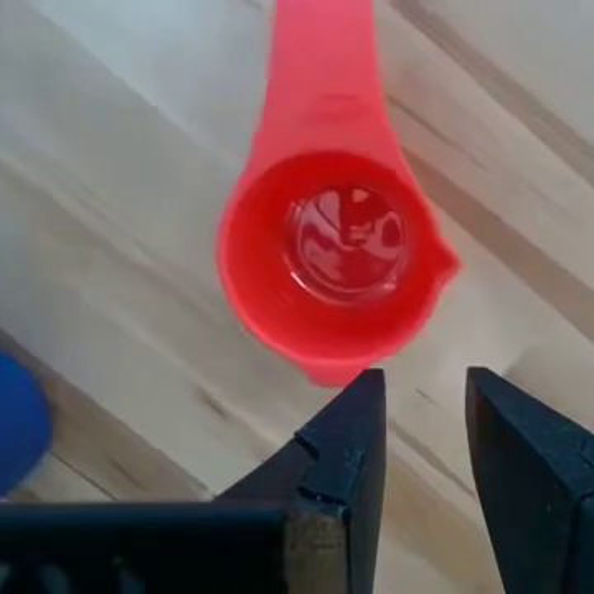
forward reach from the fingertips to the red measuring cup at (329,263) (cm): 11.5
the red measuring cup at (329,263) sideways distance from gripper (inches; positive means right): -1.2
